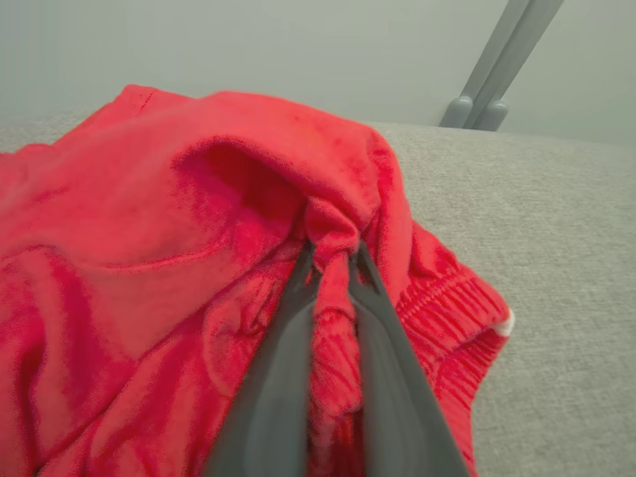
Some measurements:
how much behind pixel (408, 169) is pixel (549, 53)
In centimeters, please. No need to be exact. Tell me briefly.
My estimate is 24 cm.

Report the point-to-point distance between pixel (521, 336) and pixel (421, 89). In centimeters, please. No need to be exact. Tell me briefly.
They're about 44 cm apart.

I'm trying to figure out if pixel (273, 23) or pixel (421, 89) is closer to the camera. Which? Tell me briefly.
The closer one is pixel (273, 23).

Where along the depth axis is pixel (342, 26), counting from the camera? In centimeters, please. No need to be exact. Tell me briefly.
It's roughly 41 cm from the lens.

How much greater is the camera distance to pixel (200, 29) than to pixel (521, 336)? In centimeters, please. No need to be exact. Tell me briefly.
Roughly 27 cm.

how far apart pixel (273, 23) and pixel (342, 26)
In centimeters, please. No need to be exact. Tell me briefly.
About 9 cm.

